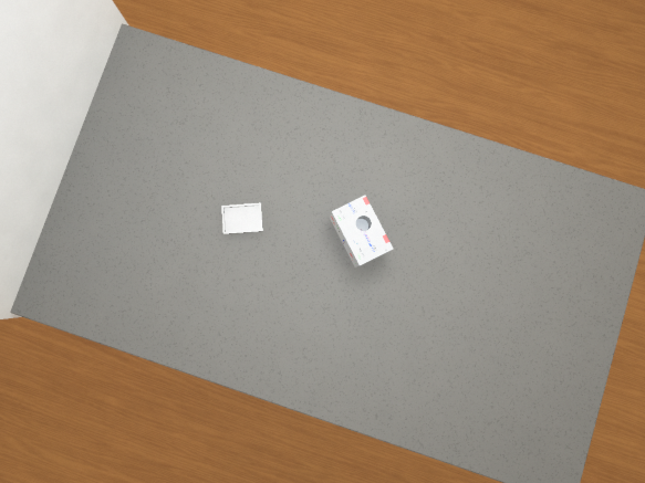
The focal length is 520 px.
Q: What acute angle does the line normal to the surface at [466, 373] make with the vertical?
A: 0°.
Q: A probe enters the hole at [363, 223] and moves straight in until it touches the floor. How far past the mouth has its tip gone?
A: 0.038m.
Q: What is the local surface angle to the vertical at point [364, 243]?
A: 90°.
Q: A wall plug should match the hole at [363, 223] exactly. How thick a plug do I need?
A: 0.025m.
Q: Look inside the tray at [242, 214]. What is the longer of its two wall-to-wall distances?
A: 0.060m.
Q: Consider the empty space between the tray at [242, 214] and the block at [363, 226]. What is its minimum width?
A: 0.113m.
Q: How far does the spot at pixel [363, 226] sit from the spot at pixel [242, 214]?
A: 0.203m.
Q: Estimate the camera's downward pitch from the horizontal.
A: 85°.
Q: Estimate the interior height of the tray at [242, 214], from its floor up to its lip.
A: 0.008m.
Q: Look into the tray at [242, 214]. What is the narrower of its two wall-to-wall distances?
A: 0.042m.
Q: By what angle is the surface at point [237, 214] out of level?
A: 0°.
